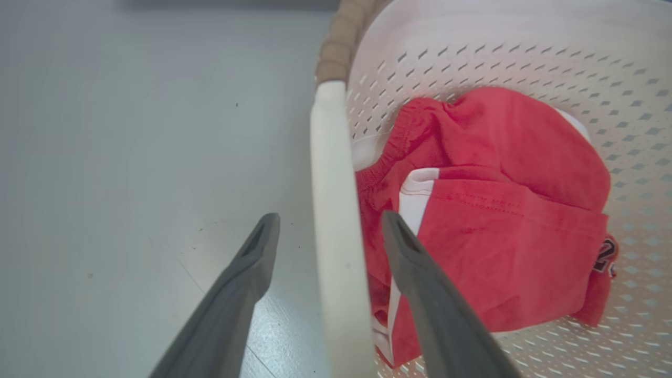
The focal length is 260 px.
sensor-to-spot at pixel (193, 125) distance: 0.220 meters
